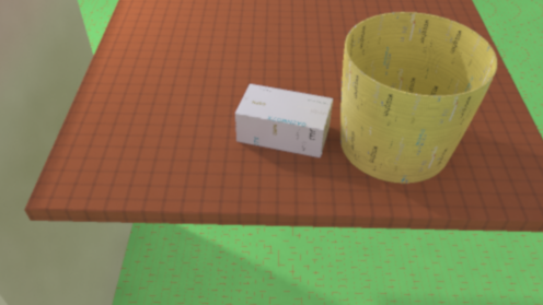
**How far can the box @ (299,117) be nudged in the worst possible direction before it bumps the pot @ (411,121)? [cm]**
1.7

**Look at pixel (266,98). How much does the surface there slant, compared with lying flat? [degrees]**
0

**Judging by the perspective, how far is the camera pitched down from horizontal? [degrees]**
44

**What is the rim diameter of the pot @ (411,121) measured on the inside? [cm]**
20.8

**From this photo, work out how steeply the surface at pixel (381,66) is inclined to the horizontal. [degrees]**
85

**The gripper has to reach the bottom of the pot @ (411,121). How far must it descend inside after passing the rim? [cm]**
17.5

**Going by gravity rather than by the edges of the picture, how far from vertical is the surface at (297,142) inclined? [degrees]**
0

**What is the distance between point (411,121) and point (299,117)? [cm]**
18.6

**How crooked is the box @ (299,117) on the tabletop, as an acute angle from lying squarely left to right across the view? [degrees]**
15

